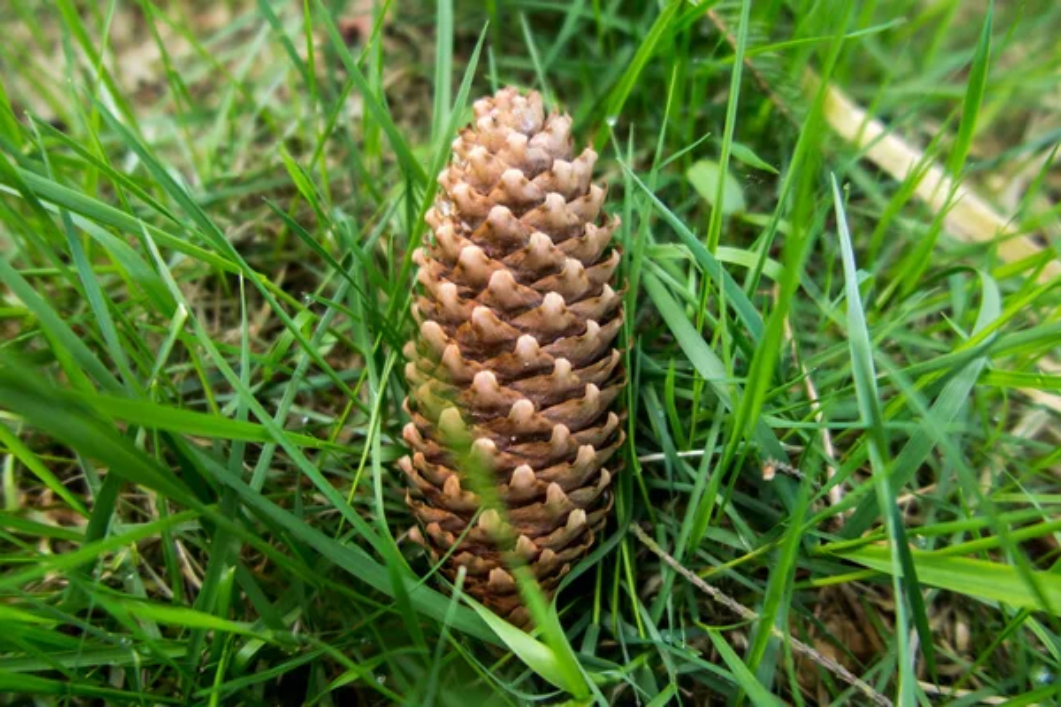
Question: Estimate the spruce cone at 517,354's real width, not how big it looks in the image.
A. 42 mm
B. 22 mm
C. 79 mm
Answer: A. 42 mm

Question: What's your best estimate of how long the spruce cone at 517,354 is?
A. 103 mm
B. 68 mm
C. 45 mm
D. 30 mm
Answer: A. 103 mm

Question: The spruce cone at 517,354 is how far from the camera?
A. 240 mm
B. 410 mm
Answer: A. 240 mm

